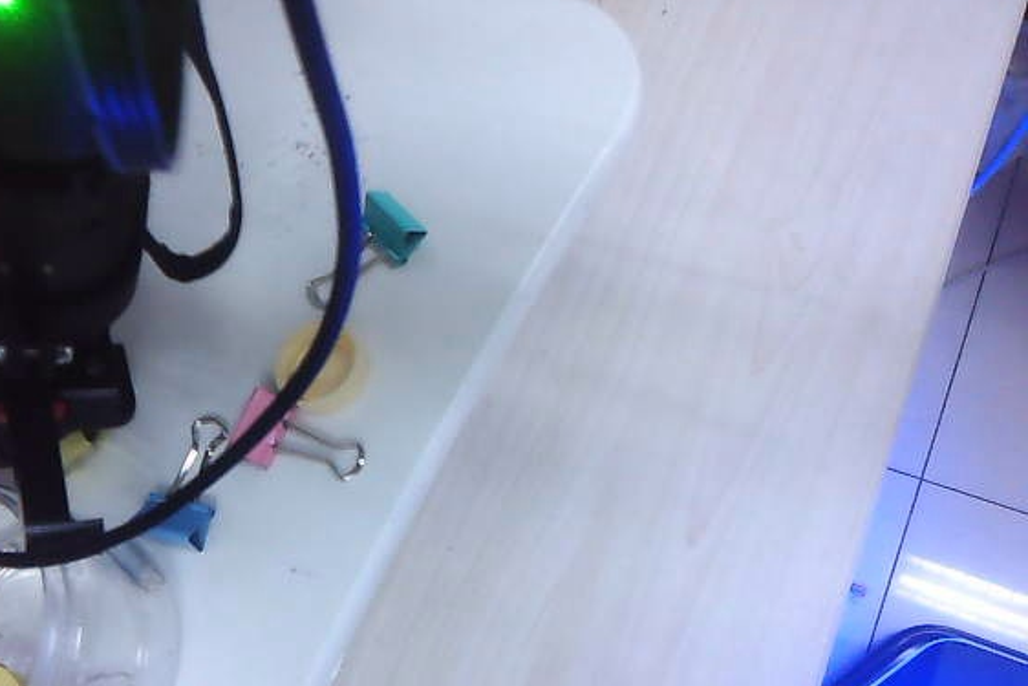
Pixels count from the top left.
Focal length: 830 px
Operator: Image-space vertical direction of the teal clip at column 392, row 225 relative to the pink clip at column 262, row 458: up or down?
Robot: Up.
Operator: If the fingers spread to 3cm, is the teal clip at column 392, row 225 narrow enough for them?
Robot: Yes.
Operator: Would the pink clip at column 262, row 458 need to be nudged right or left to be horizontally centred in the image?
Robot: Right.
